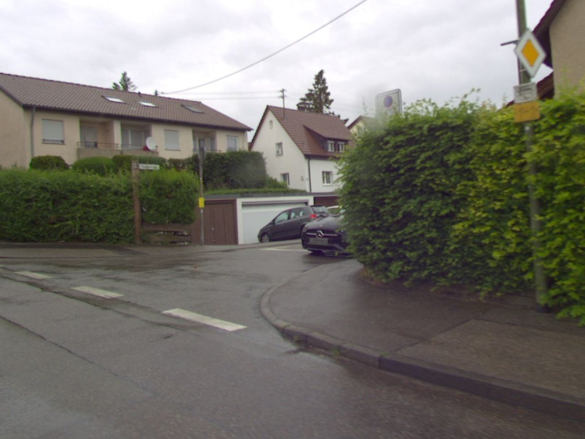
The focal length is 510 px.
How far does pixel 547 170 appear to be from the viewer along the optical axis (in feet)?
18.1

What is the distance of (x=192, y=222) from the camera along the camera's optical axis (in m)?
16.9

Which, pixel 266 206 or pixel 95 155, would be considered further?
pixel 95 155

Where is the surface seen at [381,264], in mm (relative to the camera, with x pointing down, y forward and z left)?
(644, 7504, -1318)

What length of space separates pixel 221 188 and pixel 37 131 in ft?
34.1

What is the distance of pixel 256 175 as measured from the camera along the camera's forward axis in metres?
29.2

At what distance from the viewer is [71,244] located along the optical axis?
55.2 ft

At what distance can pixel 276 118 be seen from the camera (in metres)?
45.7

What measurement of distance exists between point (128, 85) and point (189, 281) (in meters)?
50.5

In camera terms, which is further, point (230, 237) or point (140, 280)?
point (230, 237)

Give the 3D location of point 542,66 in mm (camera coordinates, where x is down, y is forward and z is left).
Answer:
(-1662, 5479, -2803)

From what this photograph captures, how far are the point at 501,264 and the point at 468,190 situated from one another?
0.95m

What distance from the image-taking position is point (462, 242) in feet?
20.6

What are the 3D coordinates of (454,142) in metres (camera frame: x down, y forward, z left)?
(-0.95, 6.37, -2.06)

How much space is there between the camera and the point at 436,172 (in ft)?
21.5

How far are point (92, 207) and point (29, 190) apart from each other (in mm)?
1929

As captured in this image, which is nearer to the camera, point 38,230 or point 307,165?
point 38,230

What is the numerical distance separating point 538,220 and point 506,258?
1.82 feet

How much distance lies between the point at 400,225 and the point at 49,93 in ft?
103

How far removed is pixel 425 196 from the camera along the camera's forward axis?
6.76 metres

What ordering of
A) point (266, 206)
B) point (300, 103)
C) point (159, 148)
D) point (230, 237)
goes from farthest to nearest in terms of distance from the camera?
1. point (300, 103)
2. point (159, 148)
3. point (266, 206)
4. point (230, 237)

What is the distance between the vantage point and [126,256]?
1661cm

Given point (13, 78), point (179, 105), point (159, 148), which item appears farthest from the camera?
point (179, 105)
